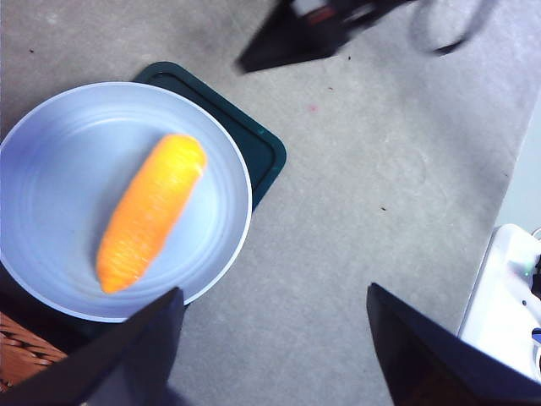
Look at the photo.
How long is it, the corn at pixel 153,212? Use a full sentence.
In the real world, the longest dimension of the corn at pixel 153,212 is about 14.6 cm.
Is the width of the corn at pixel 153,212 above 7 cm?
no
Can you estimate how far the white box at pixel 507,288 is from the corn at pixel 153,212? Use a full sentence.
The real-world distance between the corn at pixel 153,212 and the white box at pixel 507,288 is approximately 38.5 cm.
Is it the corn at pixel 153,212 or the white box at pixel 507,288 that's closer to the camera? Use a full sentence.
Of the corn at pixel 153,212 and the white box at pixel 507,288, the shallower in depth is the corn.
